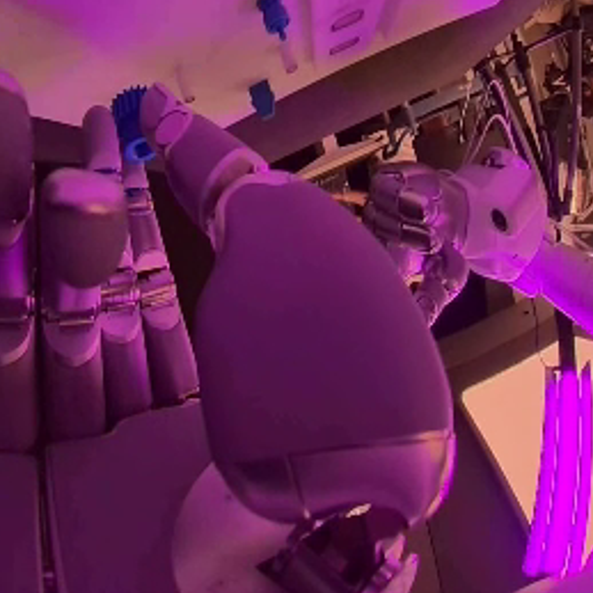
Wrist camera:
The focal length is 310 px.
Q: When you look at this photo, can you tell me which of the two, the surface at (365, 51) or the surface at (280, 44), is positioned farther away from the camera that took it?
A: surface at (365, 51)
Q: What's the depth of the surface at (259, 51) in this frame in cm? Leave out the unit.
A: 17.9
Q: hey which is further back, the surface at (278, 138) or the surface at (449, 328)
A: surface at (449, 328)
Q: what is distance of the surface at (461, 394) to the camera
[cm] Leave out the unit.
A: 230.6
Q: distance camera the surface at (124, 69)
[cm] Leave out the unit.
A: 12.7
